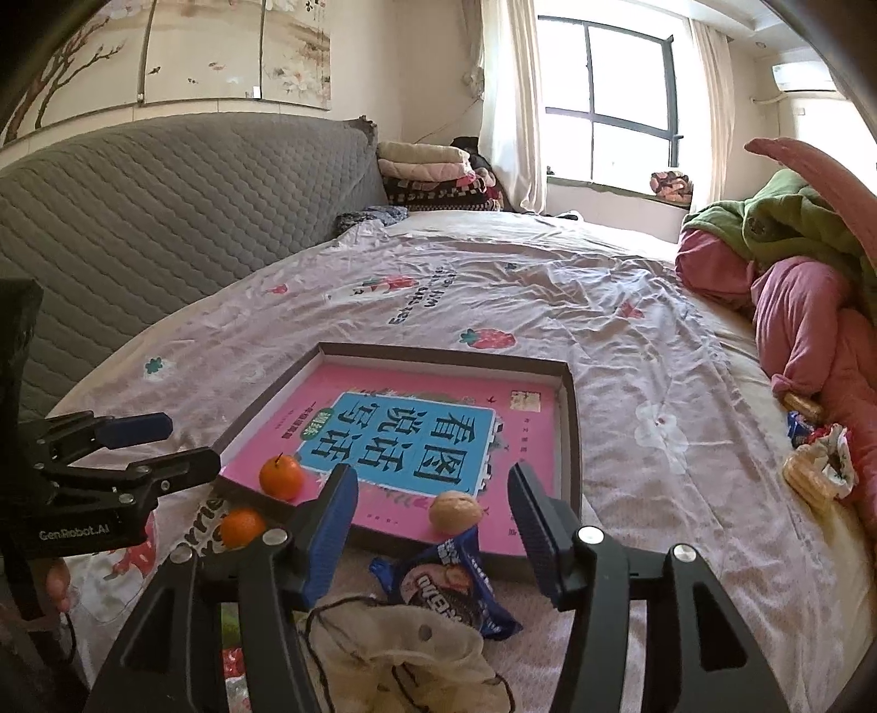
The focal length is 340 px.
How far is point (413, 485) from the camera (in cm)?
25.9
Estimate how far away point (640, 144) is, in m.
2.205
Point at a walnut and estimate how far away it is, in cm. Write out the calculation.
Position in the image: (455, 511)
Edges: (430, 524), (477, 500)
Span in the image = √((477 − 430)² + (524 − 500)²) = 53 px
Physical span ≈ 3.4 cm
Depth = focal length × physical span / span in the image = 340 × 3.4 / 53 = 21.8 cm
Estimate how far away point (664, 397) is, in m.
0.332
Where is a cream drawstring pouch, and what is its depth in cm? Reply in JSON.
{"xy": [417, 658], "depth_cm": 11.2}
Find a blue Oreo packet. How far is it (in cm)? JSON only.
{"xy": [455, 587], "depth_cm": 15.1}
